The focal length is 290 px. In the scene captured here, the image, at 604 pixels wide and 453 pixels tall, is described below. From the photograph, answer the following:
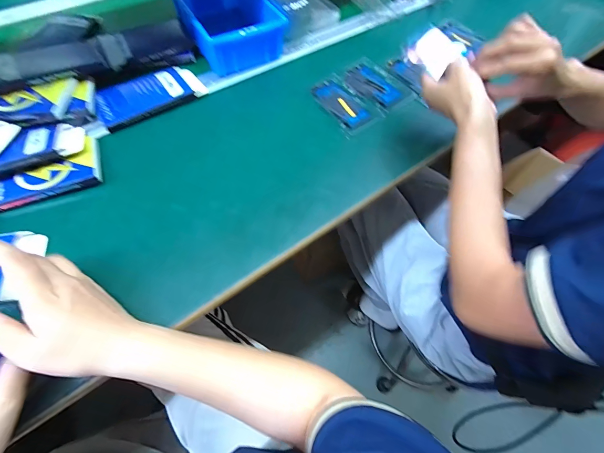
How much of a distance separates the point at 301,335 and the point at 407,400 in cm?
36.0

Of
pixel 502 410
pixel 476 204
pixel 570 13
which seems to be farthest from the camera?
pixel 570 13

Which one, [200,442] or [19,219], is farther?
[200,442]

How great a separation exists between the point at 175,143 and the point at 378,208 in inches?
16.43

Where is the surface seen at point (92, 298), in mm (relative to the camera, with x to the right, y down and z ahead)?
(-192, 66, 270)

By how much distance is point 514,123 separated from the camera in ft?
3.51

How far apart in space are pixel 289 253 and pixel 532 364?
0.46 m

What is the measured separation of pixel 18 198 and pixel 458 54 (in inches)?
24.13

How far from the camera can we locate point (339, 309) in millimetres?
952

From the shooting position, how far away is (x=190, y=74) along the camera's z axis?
48.0 cm

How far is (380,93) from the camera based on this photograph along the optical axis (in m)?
0.49

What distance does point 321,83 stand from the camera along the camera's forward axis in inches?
19.08

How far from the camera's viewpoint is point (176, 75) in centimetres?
46.0

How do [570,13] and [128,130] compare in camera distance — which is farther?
[570,13]

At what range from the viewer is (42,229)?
347mm

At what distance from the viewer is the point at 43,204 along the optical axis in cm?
35.5

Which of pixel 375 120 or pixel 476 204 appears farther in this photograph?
pixel 375 120

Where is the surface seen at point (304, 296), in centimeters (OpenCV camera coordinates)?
(0.8, 23.1, 96.9)

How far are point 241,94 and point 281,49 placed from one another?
0.12 meters

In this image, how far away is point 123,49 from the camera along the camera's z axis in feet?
1.48

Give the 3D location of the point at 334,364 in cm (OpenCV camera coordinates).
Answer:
(10.1, 43.2, 91.9)

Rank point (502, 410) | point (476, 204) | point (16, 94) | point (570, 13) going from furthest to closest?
point (570, 13) → point (502, 410) → point (16, 94) → point (476, 204)

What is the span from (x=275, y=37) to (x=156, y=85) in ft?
0.67
